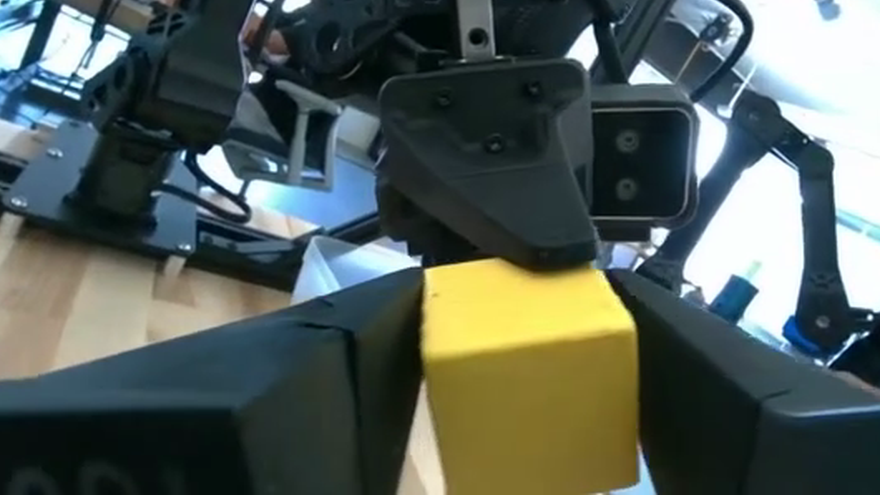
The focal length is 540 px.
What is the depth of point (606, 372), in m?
0.077
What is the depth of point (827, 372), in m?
0.064
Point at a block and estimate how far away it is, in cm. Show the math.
Location: (532, 371)
Opposite edges: (425, 377), (638, 377)
Apparent size = 638 - 425 = 213 px
Real size ≈ 3.1 cm
Distance = focal length * real size / apparent size = 540 * 3.1 / 213 = 7.9 cm
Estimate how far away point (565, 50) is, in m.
0.249
